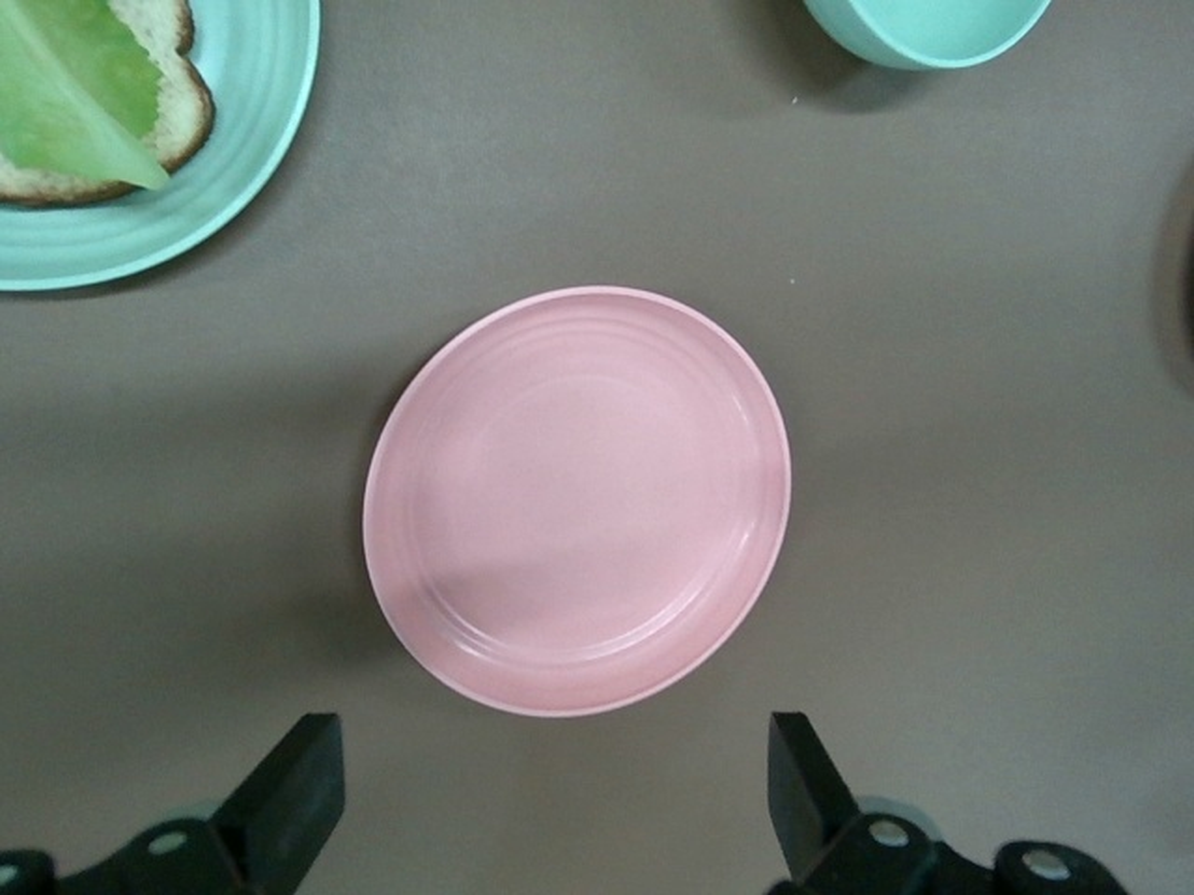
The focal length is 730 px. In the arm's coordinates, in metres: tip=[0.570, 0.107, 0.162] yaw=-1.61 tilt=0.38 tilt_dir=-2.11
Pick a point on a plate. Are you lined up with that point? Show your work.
Plate: pixel (579, 489)
Spot straight below the gripper: (450, 503)
Gap right in the picture ≈ 0.060 m
Gap up in the picture ≈ -0.002 m
Picture right, in the arm's axes = (cos(yaw), sin(yaw)) = (cos(-1.61), sin(-1.61)) = (-0.039, -0.999)
Picture up, in the arm's axes = (-sin(yaw), cos(yaw)) = (0.999, -0.039)
Move = gap right × picture right + gap up × picture up = 0.060 × (-0.039, -0.999) + (-0.002) × (0.999, -0.039) = (-0.004, -0.060) m
New position = tip + move = (0.570, 0.107) + (-0.004, -0.060) = (0.566, 0.047) m
Length of the move = √((-0.004)² + (-0.060)²) = 0.060 m
Lined up (within 0.02 m)? 0.060 ≥ 0.02, so no
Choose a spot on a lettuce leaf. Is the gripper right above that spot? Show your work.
Lettuce leaf: pixel (81, 79)
Spot straight below the gripper: (450, 503)
Gap right in the picture ≈ -0.100 m
Gap up in the picture ≈ 0.156 m
Picture right, in the arm's axes = (cos(yaw), sin(yaw)) = (cos(-1.61), sin(-1.61)) = (-0.039, -0.999)
Picture up, in the arm's axes = (-sin(yaw), cos(yaw)) = (0.999, -0.039)
Move = gap right × picture right + gap up × picture up = -0.100 × (-0.039, -0.999) + 0.156 × (0.999, -0.039) = (0.160, 0.094) m
New position = tip + move = (0.570, 0.107) + (0.160, 0.094) = (0.730, 0.201) m
Length of the move = √(0.160² + 0.094²) = 0.186 m
Lined up (within 0.02 m)? 0.186 ≥ 0.02, so no
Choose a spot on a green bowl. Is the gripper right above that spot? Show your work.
Green bowl: pixel (956, 28)
Spot straight below the gripper: (450, 503)
Gap right in the picture ≈ 0.234 m
Gap up in the picture ≈ 0.200 m
Picture right, in the arm's axes = (cos(yaw), sin(yaw)) = (cos(-1.61), sin(-1.61)) = (-0.039, -0.999)
Picture up, in the arm's axes = (-sin(yaw), cos(yaw)) = (0.999, -0.039)
Move = gap right × picture right + gap up × picture up = 0.234 × (-0.039, -0.999) + 0.200 × (0.999, -0.039) = (0.191, -0.242) m
New position = tip + move = (0.570, 0.107) + (0.191, -0.242) = (0.761, -0.135) m
Length of the move = √(0.191² + (-0.242)²) = 0.308 m
Lined up (within 0.02 m)? 0.308 ≥ 0.02, so no
